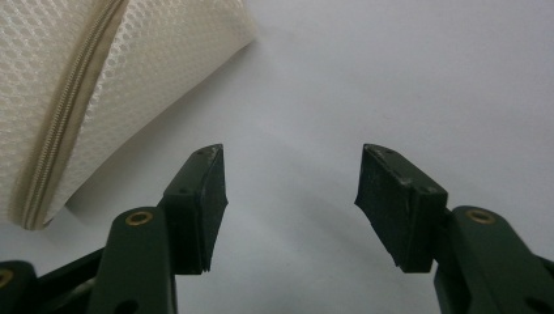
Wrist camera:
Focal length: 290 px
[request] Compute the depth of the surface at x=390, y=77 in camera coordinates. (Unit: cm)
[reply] 17.4 cm.
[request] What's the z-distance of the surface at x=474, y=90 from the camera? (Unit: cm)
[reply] 16.0 cm.
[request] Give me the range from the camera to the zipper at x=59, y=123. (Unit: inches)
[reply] 5.0 in.
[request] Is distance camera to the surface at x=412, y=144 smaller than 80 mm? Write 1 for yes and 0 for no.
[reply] 0
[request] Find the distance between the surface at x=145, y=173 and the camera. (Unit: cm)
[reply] 17.0 cm.
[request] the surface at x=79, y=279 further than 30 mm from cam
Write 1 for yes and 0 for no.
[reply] 1
